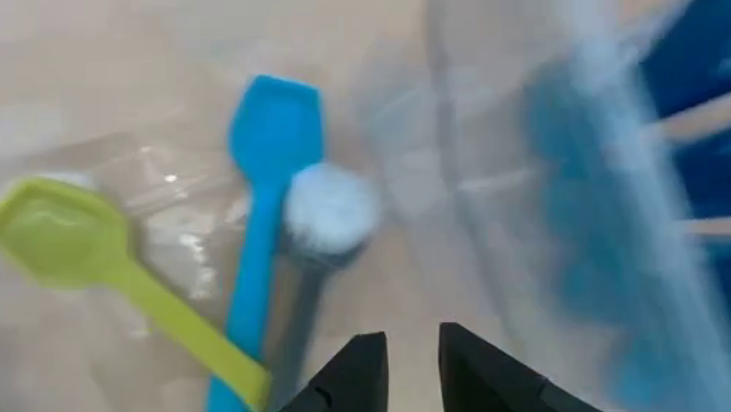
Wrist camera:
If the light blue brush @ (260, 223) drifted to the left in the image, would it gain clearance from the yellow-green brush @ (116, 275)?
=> no
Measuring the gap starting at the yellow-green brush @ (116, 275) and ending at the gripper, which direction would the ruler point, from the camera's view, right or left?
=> right
